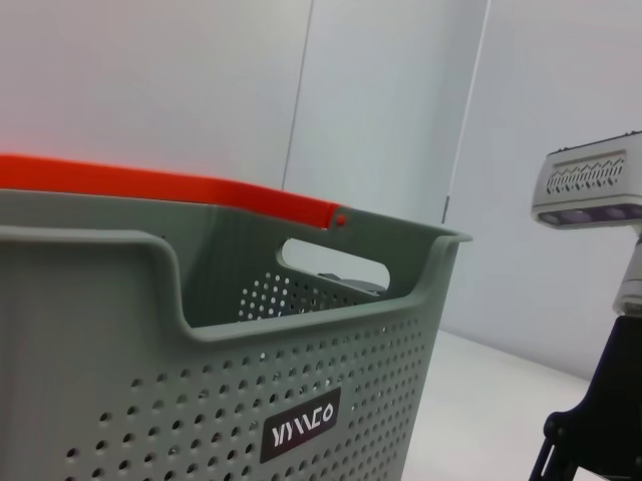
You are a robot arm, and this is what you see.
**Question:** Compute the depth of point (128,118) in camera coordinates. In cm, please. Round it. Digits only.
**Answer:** 48

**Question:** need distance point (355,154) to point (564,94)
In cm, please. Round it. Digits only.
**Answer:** 33

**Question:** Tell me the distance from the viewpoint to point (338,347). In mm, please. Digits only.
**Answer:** 301

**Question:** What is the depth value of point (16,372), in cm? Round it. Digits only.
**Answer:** 18

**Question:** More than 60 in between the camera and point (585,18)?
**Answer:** no

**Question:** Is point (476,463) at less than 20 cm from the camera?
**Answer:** no

